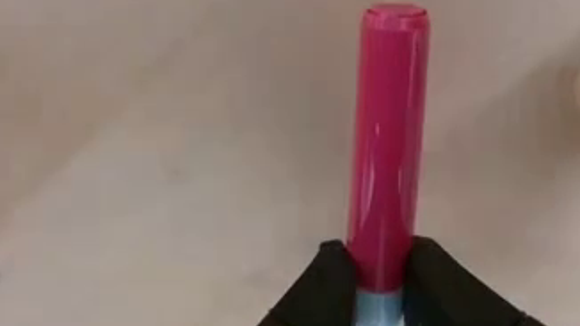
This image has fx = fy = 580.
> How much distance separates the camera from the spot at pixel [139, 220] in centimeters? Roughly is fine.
13
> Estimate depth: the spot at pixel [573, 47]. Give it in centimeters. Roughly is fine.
11
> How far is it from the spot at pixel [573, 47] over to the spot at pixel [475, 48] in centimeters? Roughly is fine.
2
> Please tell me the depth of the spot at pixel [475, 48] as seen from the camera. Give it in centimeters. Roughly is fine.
11
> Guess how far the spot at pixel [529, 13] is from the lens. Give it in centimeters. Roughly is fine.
11
